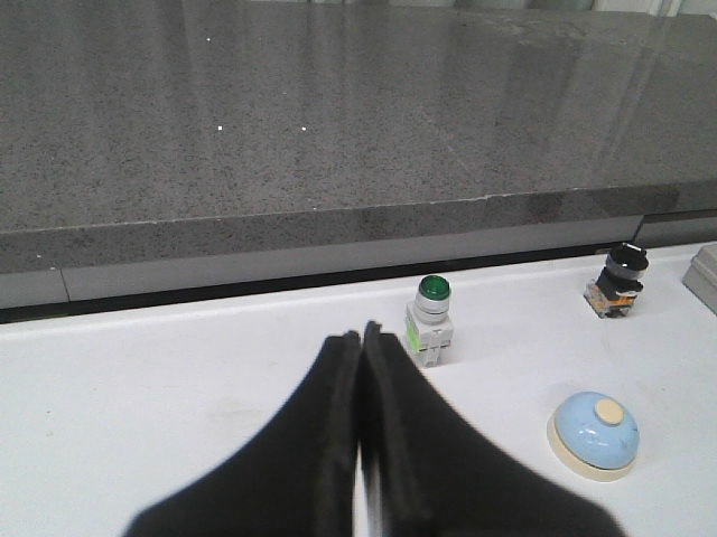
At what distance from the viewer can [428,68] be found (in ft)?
2.553

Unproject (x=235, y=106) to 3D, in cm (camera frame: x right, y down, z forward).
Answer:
(-13.9, -15.3, 61.7)

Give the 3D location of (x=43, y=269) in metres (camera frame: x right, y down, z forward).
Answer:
(-0.246, 0.020, 0.430)

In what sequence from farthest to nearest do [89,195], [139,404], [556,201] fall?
[556,201]
[89,195]
[139,404]

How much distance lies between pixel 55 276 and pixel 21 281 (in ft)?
0.082

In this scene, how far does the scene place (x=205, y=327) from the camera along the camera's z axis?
47.8 cm

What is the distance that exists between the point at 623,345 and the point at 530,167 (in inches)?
7.63

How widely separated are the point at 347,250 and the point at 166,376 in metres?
0.191

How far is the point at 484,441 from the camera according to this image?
2.95 inches

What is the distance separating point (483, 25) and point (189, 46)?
20.62 inches

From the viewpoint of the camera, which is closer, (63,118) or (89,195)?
(89,195)

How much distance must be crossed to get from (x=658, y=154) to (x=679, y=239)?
11.0cm

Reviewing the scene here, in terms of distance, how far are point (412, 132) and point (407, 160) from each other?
0.067 m

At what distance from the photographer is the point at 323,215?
472 mm

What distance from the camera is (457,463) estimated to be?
0.068 meters

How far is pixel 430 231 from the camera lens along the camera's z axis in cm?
51.7

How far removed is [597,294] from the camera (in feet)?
1.767

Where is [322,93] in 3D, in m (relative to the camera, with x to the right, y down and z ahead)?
(-0.046, -0.184, 0.673)

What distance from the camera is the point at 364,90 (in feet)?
2.272

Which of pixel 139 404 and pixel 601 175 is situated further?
pixel 601 175

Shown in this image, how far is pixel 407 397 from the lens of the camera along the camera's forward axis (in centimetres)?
8.8

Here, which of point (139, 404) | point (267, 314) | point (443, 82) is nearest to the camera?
point (139, 404)

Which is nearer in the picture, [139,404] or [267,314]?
[139,404]
